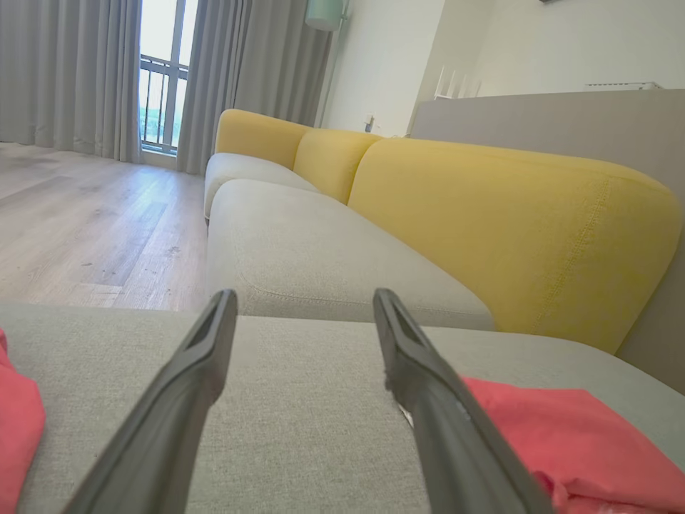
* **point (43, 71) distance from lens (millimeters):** 2643
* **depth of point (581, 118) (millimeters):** 1076
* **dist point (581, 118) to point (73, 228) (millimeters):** 1894
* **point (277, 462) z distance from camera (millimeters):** 210
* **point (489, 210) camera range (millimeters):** 894
